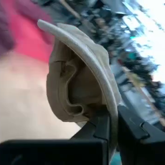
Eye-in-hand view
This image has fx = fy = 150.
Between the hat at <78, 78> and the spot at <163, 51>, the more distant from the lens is the spot at <163, 51>.
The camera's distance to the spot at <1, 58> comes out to 0.36 m.
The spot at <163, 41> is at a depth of 2.99 m.
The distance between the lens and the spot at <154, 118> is 2.40 m.
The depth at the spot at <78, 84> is 0.11 m.
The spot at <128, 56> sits 3.35 m from the camera.
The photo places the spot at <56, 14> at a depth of 3.50 m.
